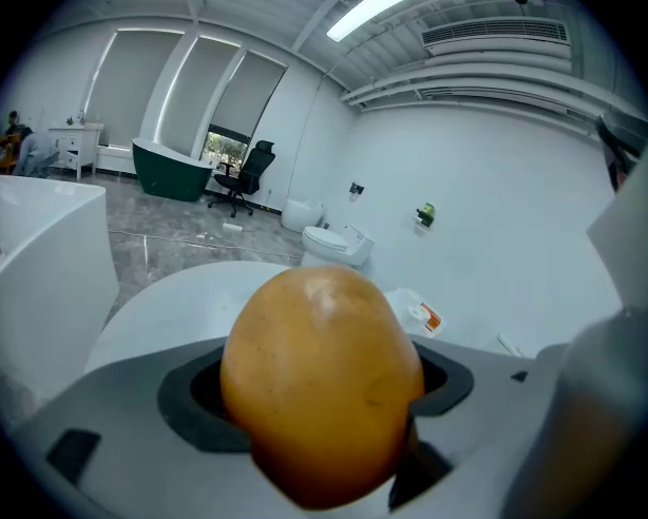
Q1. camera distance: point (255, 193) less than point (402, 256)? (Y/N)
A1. N

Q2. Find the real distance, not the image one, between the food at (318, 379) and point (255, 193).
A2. 2.95 meters

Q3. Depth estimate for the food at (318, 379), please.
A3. 0.05 meters

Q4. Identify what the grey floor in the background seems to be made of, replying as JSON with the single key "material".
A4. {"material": "stone tile"}

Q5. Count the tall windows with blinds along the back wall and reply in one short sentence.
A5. There are three tall windows with blinds.

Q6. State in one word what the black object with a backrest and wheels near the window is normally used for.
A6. Sitting

